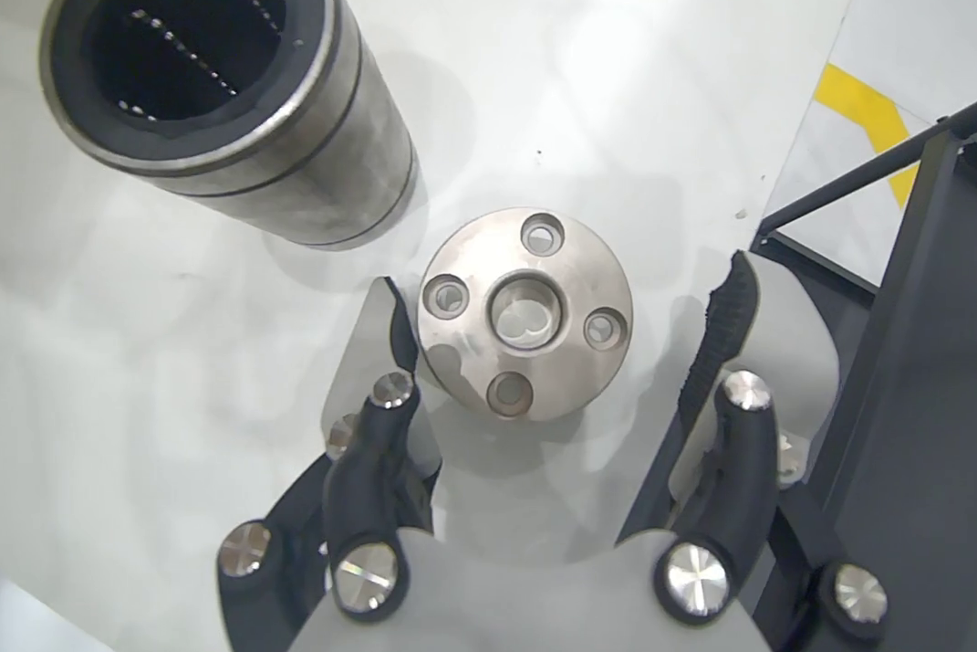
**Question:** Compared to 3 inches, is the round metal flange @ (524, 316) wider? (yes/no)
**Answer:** no

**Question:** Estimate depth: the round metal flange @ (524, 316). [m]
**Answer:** It's about 0.113 metres away.

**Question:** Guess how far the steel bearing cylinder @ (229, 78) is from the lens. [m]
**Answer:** It's roughly 0.101 metres from the lens.

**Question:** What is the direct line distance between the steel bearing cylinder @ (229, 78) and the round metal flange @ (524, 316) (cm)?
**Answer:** Approximately 9.1 centimetres.

